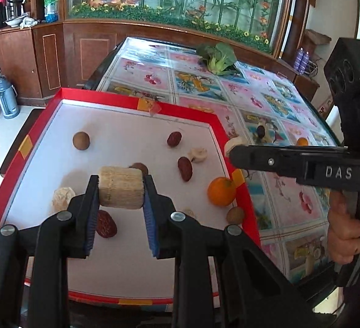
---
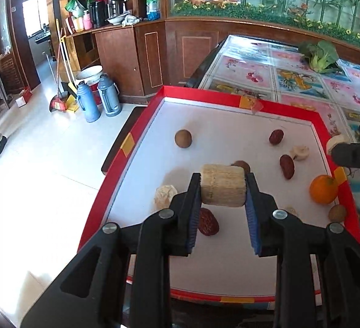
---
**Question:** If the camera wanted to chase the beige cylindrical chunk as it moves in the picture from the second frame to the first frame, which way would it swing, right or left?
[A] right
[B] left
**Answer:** [B] left

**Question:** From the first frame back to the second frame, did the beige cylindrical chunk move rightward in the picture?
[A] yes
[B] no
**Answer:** [A] yes

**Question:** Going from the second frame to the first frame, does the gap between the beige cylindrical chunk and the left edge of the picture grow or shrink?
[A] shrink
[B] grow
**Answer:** [A] shrink

